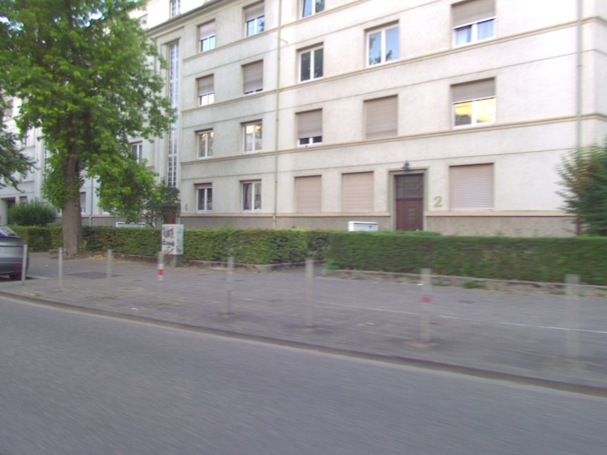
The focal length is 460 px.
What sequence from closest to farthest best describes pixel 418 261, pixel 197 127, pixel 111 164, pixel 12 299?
pixel 12 299, pixel 418 261, pixel 111 164, pixel 197 127

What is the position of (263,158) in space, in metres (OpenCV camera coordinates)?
(-2.02, -3.39, 22.88)

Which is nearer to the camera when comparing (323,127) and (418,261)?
(418,261)

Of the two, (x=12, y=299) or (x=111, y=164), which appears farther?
(x=111, y=164)

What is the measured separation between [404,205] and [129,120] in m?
11.6

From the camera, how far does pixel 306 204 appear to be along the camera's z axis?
21.5 meters

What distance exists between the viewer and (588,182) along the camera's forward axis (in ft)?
37.4

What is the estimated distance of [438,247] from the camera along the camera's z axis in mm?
10644

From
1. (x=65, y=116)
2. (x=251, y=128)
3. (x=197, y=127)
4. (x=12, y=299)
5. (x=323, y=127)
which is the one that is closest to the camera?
(x=12, y=299)

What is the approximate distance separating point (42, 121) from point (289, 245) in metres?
11.3

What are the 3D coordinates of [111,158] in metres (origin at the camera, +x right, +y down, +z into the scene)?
(-7.51, -2.63, 17.64)

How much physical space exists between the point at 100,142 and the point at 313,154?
9.08 meters

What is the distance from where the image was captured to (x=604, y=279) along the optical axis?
30.8 feet

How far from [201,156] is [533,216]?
59.3 feet

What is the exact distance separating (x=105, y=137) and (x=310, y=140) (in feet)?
30.3

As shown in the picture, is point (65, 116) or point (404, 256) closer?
point (404, 256)

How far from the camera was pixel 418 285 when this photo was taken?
10.5m

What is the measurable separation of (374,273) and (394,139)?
8.92m

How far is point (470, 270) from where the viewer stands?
1038cm

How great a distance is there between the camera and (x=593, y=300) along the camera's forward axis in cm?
872

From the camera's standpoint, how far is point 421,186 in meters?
18.4

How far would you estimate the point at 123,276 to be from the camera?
13226mm

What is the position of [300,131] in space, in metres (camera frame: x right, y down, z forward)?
(-0.15, -4.46, 21.74)
